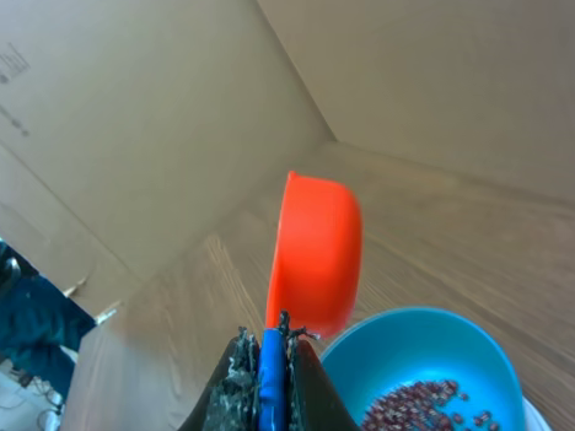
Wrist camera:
[INFO] distance camera to the surface at (382, 273): 21.3 inches
[INFO] greater camera distance (the surface at (441, 144), the surface at (334, 120)): the surface at (334, 120)
[INFO] point-to-point distance the surface at (441, 144)–the surface at (156, 149): 24.4 inches
[INFO] Euclidean the surface at (1, 55)–the surface at (166, 166): 14.8 inches
[INFO] the surface at (363, 354) / the surface at (334, 120) distance: 24.0 inches
[INFO] the surface at (166, 166) depth: 36.6 inches
[INFO] camera range to the surface at (363, 354): 13.9 inches
